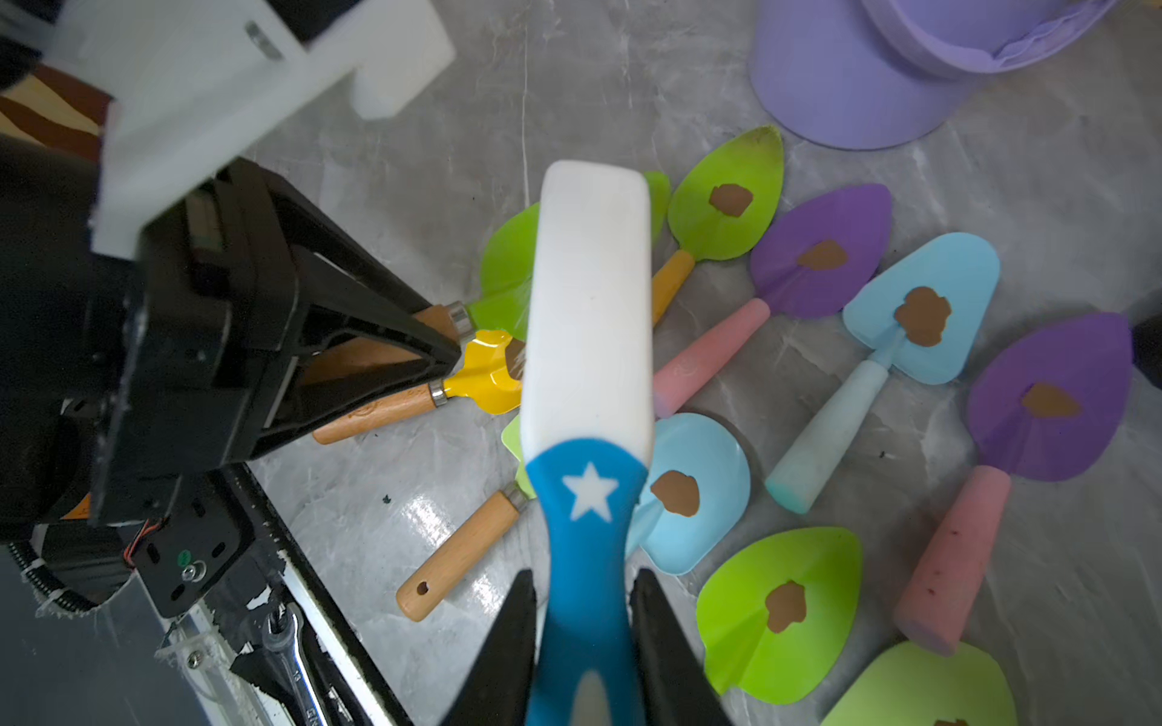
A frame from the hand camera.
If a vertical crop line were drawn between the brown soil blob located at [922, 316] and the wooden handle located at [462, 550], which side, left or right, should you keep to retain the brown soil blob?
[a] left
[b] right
b
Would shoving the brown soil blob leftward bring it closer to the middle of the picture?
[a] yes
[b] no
a
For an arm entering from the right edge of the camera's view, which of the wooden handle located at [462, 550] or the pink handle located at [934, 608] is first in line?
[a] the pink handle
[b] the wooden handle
a
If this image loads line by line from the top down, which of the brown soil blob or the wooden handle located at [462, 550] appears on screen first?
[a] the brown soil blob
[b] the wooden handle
a
